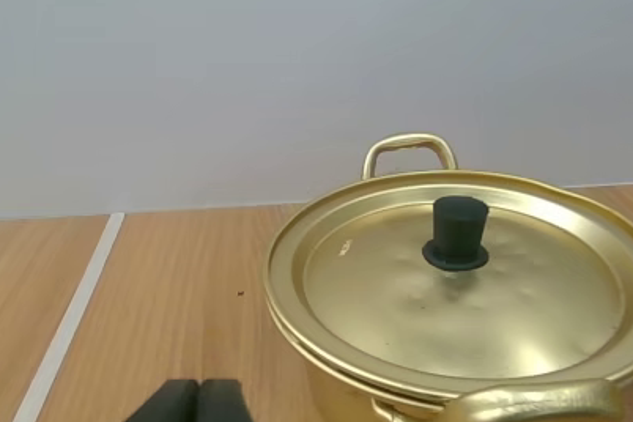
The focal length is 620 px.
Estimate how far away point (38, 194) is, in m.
0.487
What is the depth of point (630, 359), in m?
0.207
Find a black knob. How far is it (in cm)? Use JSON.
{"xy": [454, 249], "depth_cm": 25.6}
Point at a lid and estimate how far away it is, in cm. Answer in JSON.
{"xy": [440, 285], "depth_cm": 24.9}
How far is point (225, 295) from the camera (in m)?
0.386
